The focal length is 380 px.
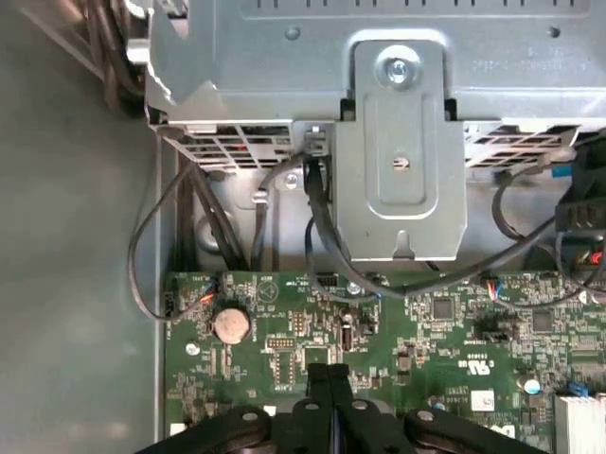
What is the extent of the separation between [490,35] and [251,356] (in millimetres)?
195

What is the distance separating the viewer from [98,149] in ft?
0.516

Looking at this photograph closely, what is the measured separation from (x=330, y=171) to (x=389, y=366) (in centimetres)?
12.8

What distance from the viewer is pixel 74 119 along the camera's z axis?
141mm

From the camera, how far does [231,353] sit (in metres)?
0.219

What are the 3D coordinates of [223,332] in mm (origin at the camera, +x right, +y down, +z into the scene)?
(-44, 58, 214)

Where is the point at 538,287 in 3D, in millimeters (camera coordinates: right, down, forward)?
(140, 33, 219)

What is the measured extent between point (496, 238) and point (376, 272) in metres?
0.081

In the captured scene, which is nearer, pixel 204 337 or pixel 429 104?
pixel 429 104

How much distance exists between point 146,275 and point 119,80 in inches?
3.93

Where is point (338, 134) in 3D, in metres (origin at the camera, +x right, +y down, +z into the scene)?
(0.014, -0.036, 0.141)

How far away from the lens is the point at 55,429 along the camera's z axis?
0.128m

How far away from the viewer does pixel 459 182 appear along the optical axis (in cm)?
14.0

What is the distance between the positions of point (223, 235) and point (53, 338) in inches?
4.54

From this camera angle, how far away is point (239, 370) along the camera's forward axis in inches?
8.59

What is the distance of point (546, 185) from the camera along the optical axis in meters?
0.236

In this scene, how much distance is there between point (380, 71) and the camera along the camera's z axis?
0.141 m

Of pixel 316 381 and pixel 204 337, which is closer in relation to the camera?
pixel 316 381

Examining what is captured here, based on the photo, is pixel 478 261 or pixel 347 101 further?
pixel 478 261

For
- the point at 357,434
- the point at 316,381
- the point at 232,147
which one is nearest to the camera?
the point at 357,434

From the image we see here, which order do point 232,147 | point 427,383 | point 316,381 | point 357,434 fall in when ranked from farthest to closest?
1. point 427,383
2. point 232,147
3. point 316,381
4. point 357,434

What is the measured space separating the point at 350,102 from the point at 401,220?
0.049 m

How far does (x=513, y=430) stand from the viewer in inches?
8.47
